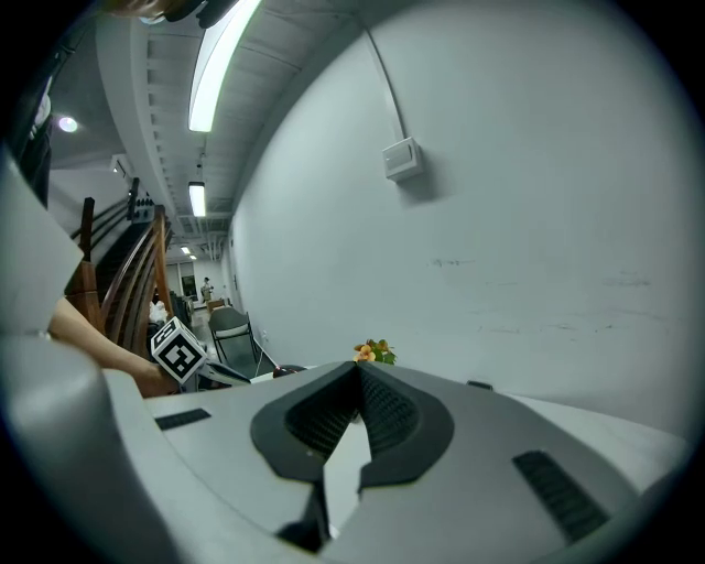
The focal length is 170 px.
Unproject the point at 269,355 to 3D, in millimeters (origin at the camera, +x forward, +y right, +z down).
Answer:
(1727, -1007, 886)

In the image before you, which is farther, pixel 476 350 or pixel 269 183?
pixel 269 183

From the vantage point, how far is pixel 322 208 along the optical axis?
65.3cm

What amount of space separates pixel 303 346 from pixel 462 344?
0.899 m

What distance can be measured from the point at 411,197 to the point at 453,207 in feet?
0.366

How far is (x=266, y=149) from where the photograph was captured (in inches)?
43.43

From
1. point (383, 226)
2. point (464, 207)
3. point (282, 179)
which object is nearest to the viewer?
point (464, 207)

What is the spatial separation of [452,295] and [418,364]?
0.230 meters

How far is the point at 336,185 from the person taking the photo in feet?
1.887

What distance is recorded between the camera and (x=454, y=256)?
34.3 cm

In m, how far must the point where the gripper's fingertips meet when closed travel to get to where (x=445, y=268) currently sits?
0.344

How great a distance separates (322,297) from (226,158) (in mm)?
2221

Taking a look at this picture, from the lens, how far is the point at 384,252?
0.475 m

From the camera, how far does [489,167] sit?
25.4cm

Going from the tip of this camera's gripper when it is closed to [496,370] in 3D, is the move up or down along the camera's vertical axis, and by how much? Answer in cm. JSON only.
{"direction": "down", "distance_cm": 15.9}

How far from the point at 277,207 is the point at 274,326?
38.10 inches

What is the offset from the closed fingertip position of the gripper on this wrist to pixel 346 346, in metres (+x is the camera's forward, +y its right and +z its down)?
(0.560, -0.030, 0.226)

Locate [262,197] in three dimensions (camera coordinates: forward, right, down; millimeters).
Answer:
(1189, -763, -677)

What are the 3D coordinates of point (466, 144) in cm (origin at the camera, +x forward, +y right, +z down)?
(27.2, 25.1, -30.5)

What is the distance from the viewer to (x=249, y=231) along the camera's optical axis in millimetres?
1601

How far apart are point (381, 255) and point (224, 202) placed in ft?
11.489

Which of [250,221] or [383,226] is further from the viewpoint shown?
[250,221]

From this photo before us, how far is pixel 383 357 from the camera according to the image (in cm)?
35.9

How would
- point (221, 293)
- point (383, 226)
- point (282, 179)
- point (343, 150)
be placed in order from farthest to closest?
1. point (221, 293)
2. point (282, 179)
3. point (343, 150)
4. point (383, 226)

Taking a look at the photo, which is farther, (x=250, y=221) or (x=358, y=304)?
(x=250, y=221)

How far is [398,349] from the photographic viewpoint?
1.590ft

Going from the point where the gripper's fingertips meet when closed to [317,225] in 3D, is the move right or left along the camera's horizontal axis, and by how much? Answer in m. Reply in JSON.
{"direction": "left", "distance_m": 0.155}
